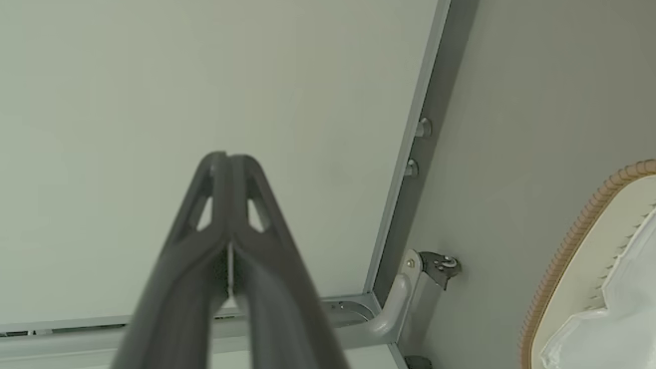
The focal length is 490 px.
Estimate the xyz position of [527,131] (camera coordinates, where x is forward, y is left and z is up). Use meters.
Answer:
(0.720, -0.259, 0.074)

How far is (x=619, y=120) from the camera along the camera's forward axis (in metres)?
0.595

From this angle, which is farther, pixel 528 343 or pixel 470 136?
pixel 470 136

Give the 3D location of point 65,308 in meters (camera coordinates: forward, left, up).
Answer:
(0.888, 0.499, -0.245)

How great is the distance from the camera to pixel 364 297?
3.603ft

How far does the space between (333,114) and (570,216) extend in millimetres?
341

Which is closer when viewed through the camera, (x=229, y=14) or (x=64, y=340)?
(x=229, y=14)

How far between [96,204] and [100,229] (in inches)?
2.19

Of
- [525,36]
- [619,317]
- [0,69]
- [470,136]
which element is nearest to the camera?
[619,317]

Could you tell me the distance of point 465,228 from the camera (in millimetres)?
876

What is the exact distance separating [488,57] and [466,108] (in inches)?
3.67

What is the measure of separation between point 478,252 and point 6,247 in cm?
78.1

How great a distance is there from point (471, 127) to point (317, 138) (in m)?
0.238

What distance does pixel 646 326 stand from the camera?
51.1 centimetres

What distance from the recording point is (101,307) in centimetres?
91.1

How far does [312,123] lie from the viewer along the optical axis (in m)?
0.805

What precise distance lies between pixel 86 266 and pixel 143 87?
37.6 centimetres

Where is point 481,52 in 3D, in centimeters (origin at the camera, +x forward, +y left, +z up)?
(79.4, -22.8, 20.3)

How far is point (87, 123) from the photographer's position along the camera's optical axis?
0.681 meters

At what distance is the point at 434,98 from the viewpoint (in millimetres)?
925

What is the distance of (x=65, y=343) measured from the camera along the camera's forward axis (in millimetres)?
843

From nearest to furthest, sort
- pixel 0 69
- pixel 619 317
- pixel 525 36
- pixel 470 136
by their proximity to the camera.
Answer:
pixel 619 317 < pixel 0 69 < pixel 525 36 < pixel 470 136

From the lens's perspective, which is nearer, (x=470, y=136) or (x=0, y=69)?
(x=0, y=69)
